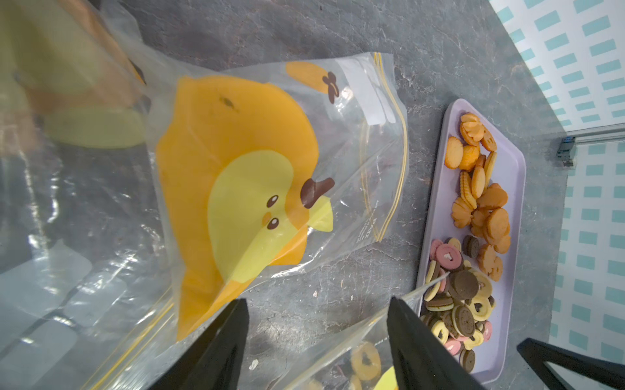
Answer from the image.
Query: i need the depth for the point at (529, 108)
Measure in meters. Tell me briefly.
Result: Measured from the camera, the point at (529, 108) is 0.471 m away.
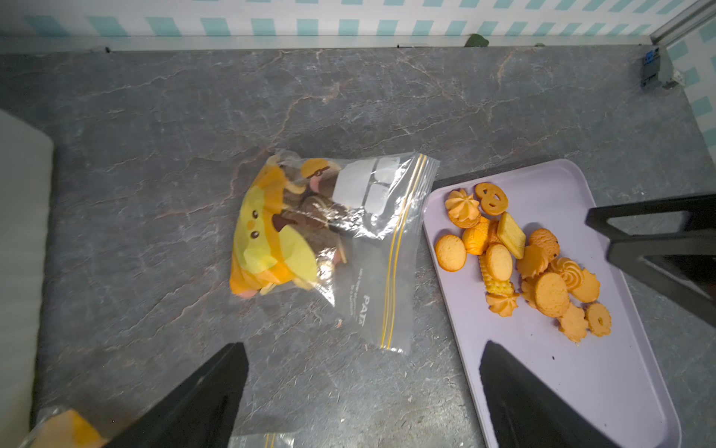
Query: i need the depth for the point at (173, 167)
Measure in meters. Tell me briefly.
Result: Measured from the camera, the point at (173, 167) is 0.276 m away.
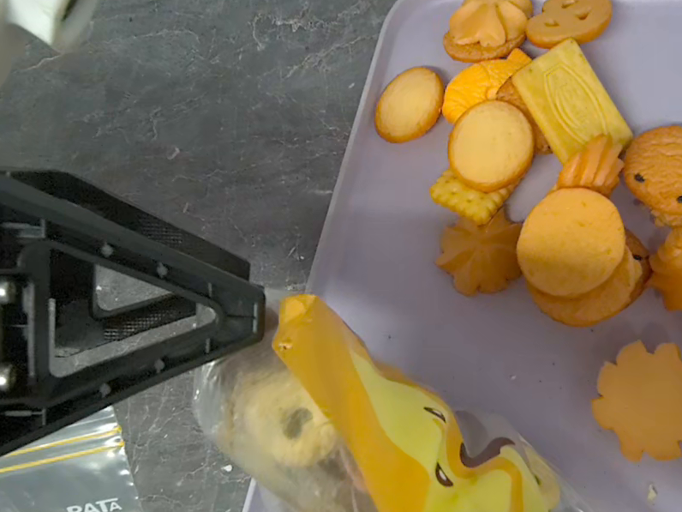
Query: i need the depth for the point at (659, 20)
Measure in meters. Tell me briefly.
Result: Measured from the camera, the point at (659, 20) is 0.290 m away.
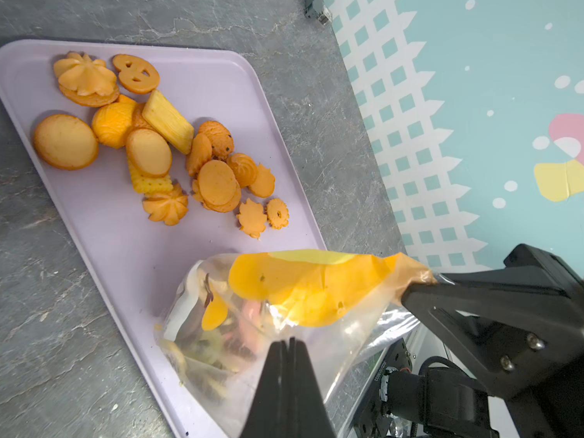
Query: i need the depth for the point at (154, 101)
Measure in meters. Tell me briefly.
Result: Measured from the camera, the point at (154, 101) is 0.236 m away.
